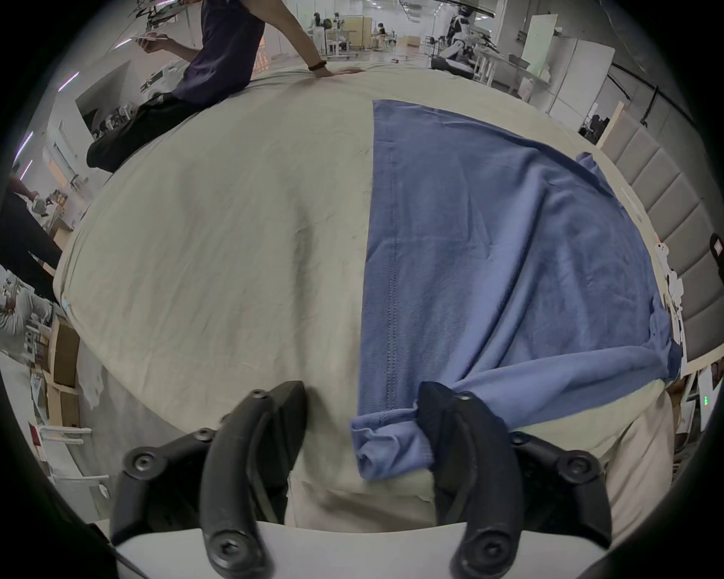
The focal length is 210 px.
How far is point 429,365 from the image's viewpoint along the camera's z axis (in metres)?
0.113

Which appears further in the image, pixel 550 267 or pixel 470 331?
pixel 550 267

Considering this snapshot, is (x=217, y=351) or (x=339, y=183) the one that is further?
(x=339, y=183)

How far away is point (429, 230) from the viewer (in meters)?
0.149

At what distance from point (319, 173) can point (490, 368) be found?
206mm

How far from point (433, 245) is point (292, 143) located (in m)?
0.200

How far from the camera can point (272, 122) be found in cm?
23.9

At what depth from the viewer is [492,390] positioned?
0.109 m

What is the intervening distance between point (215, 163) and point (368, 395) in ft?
0.981

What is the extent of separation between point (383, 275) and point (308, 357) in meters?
0.066

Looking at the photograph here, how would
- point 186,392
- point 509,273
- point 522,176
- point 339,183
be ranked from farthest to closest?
point 522,176
point 339,183
point 509,273
point 186,392

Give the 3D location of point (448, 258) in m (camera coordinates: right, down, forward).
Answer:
(0.059, -0.022, 0.140)

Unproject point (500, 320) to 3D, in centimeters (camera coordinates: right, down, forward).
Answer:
(9.1, 2.0, 12.2)

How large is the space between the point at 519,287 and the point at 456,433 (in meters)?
0.118

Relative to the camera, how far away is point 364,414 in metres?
0.101

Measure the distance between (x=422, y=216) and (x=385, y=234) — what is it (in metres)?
0.035

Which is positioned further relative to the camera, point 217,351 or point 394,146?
point 394,146

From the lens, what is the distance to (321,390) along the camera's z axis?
0.105m

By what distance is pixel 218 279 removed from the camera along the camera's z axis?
131 mm

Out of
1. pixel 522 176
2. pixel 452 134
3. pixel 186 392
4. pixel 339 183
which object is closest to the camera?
pixel 186 392

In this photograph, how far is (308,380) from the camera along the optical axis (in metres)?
0.107

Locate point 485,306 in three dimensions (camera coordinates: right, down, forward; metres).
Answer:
(0.080, 0.010, 0.124)

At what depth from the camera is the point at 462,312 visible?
0.412ft
